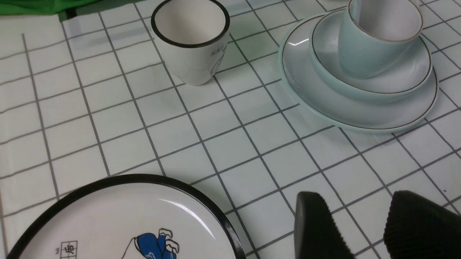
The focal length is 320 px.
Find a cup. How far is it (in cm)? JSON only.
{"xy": [189, 22], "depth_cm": 35.5}
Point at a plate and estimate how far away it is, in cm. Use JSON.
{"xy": [356, 115], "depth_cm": 35.8}
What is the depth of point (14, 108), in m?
0.355
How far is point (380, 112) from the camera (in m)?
0.362
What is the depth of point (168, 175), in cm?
32.2
